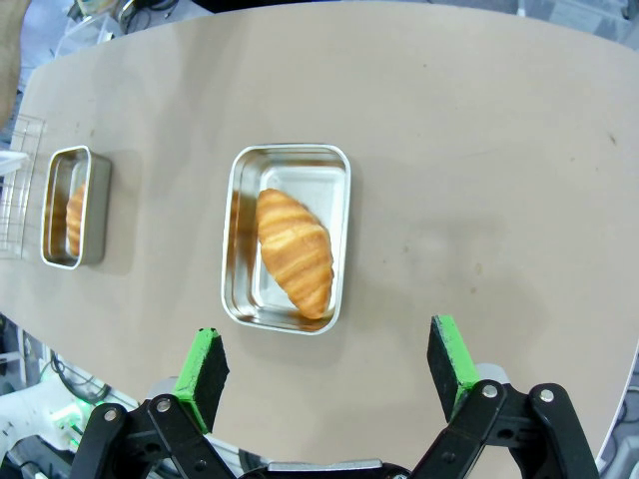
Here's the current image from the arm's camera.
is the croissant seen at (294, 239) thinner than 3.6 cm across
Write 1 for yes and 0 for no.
0
